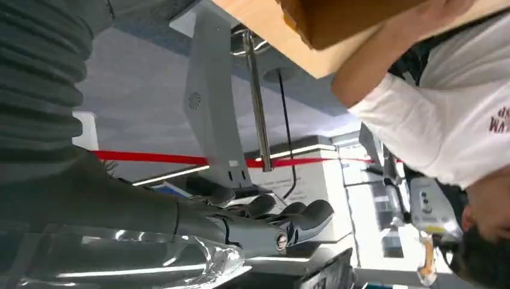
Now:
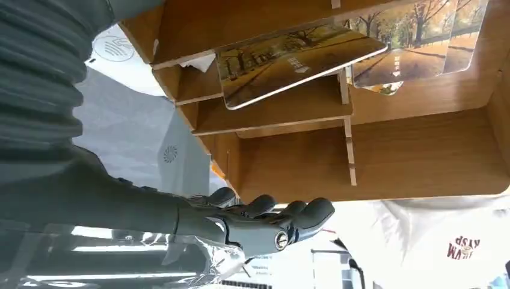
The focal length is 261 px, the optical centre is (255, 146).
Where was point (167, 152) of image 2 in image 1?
[191, 100]
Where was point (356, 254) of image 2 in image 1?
[394, 146]
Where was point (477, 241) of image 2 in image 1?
out of view
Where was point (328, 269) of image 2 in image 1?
[362, 200]
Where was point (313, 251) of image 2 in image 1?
[346, 186]
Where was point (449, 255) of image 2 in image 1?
[491, 129]
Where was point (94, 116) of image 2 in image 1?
[113, 85]
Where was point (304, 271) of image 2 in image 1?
[340, 205]
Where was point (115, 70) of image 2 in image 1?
out of view
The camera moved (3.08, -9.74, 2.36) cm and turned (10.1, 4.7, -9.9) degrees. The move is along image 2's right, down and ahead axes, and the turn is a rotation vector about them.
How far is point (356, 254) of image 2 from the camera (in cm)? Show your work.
Match in image 1: (394, 146)
Lens distortion: small
With the camera's turn undone = (394, 146) rotated by (-10.1, -4.7, 9.9) degrees = (365, 213)
Shift in y = 213 − 254 = -41 px
Pixels from centre = 213 − 146 = 67 px
Depth = (focal length × move down − pixels from centre × move ahead) ÷ shift = (261 × (-9.74) − 67 × 2.36) ÷ (-41) = (-2542.14 − 158.12) ÷ (-41) = -2700.26 ÷ (-41) = 65.9 cm
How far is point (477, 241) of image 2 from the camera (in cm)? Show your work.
Match in image 1: out of view, so can't triangulate
Estimated depth ≈ 63.6 cm
